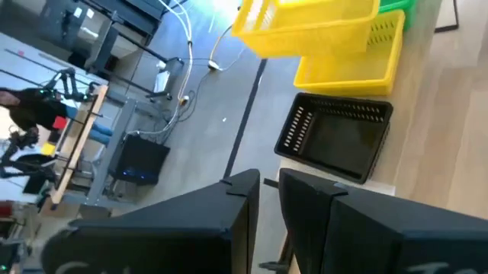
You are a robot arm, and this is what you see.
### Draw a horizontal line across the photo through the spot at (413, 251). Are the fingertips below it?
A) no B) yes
A

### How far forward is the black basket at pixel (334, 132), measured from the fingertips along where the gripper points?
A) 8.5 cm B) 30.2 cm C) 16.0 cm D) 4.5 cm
B

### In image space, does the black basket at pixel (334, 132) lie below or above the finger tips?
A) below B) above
B

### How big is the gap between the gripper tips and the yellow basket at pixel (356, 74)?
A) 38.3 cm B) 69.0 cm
A

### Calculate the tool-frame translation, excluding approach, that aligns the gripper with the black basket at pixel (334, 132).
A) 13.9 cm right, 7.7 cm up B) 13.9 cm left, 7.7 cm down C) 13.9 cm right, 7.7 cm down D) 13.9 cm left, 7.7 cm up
C

